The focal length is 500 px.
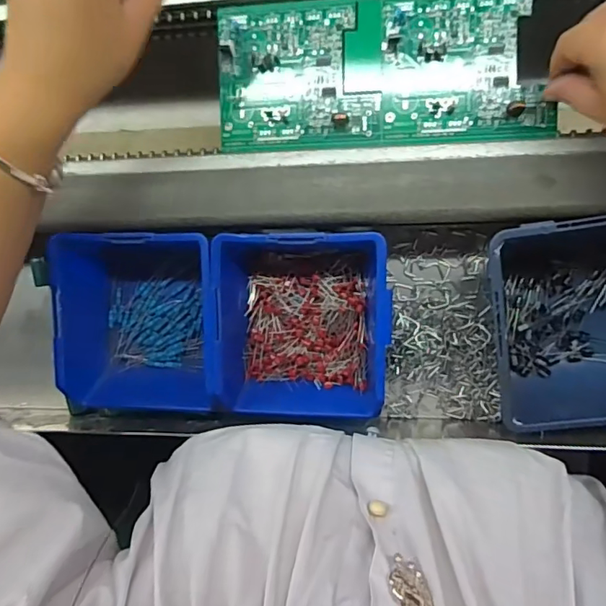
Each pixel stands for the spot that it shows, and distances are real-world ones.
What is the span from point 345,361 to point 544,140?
20.1 cm

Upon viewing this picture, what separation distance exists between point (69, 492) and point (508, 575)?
0.738ft

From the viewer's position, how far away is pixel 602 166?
30.7cm

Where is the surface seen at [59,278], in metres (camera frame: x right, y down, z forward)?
(-0.178, -0.018, 0.369)

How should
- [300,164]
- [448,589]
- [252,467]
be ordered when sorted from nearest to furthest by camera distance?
[448,589]
[252,467]
[300,164]

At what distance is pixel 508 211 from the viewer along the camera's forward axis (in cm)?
32.0

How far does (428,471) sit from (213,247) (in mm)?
197

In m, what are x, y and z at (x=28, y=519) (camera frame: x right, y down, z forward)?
(-0.132, 0.104, 0.243)

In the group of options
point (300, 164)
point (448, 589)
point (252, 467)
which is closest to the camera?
point (448, 589)

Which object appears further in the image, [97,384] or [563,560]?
[97,384]

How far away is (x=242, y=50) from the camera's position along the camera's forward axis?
34.4 centimetres

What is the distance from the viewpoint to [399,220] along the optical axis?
332mm

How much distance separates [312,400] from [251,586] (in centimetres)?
16.3

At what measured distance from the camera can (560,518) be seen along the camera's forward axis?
260 millimetres

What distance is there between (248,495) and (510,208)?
236mm

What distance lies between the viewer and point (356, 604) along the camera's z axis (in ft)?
0.758

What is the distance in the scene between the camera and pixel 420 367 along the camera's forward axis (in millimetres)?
393

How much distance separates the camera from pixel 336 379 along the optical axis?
0.383 m

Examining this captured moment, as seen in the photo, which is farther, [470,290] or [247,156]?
[470,290]

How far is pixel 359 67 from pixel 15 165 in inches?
8.62

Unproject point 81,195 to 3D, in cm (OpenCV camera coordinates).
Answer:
(-15.7, -7.6, 35.7)

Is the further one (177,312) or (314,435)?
(177,312)

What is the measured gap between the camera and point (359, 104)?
1.108 ft
